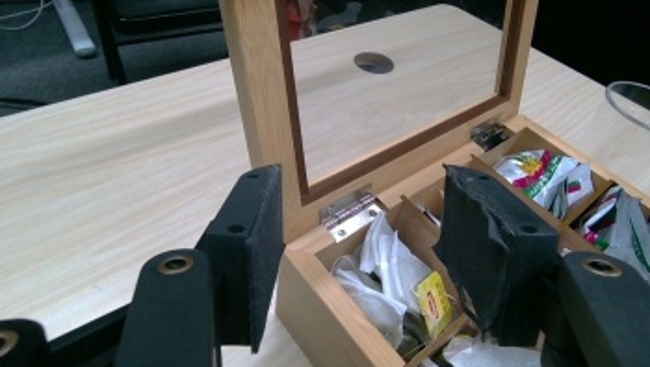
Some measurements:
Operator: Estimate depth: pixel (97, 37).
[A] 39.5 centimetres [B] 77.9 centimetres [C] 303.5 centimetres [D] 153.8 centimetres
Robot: D
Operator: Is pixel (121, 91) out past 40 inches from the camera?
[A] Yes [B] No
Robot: B
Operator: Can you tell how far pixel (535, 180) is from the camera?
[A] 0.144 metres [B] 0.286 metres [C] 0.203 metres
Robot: B
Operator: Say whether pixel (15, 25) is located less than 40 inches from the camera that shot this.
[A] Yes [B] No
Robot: B
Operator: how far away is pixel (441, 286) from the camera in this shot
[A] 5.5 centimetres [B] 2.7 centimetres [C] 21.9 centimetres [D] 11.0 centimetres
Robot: C
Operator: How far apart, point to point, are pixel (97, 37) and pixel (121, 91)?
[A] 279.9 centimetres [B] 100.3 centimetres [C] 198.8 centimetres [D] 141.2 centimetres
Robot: D
